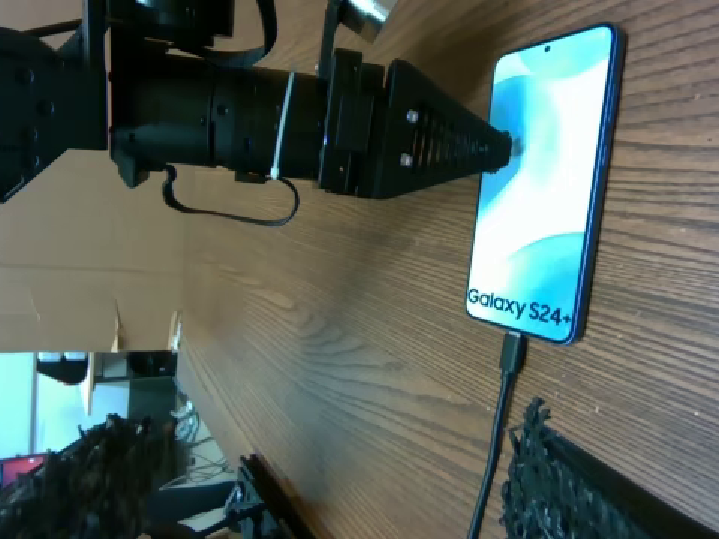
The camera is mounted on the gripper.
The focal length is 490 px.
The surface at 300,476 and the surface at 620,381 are 0.349m apart.
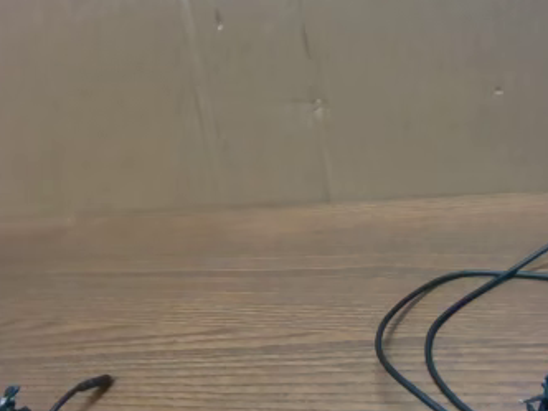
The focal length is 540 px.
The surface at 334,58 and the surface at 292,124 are 0.091m apart.
